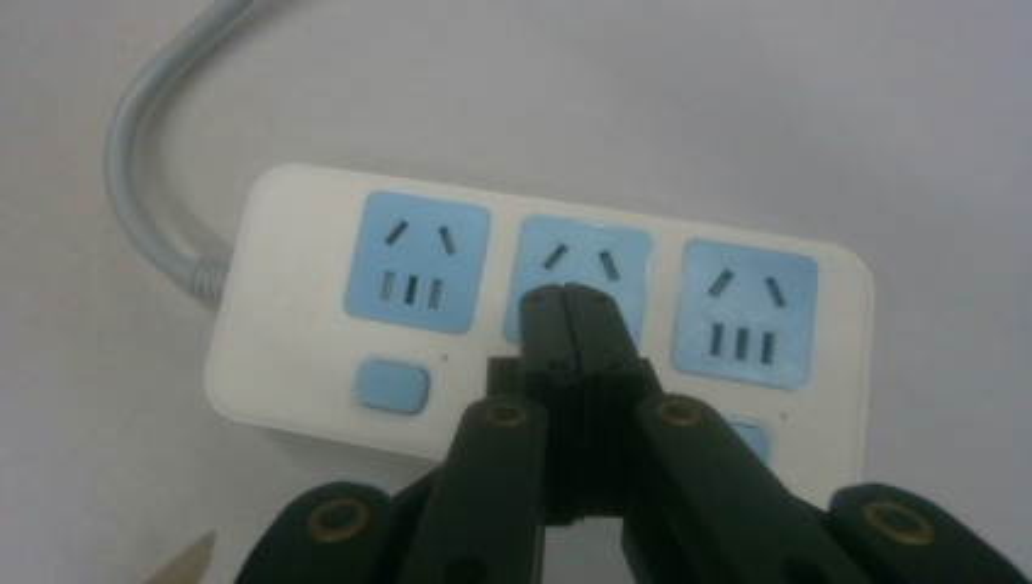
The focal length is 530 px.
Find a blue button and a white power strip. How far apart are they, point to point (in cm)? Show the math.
Blue button: pixel (388, 388), depth ≈ 13.1 cm
White power strip: pixel (293, 220), depth ≈ 14.0 cm
Offset across the image ≈ 5.1 cm
Depth offset = 14.0 − 13.1 = 0.9 cm
Straight-line distance = √(offset across the image² + depth offset²) = √(5.1² + 0.9²) = 5.2 cm
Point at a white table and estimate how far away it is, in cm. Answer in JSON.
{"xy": [792, 110], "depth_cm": 17.0}
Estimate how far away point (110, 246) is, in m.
0.171
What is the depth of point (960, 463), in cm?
15.3
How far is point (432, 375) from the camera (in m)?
0.132
